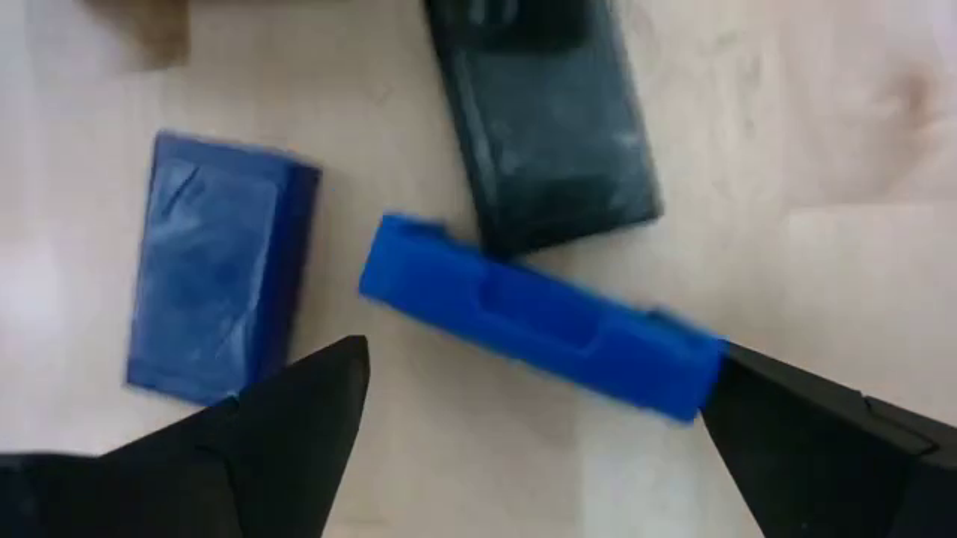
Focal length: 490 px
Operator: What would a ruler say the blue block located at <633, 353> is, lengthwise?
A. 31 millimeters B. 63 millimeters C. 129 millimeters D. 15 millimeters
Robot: B. 63 millimeters
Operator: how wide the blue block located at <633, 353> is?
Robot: 15 millimeters
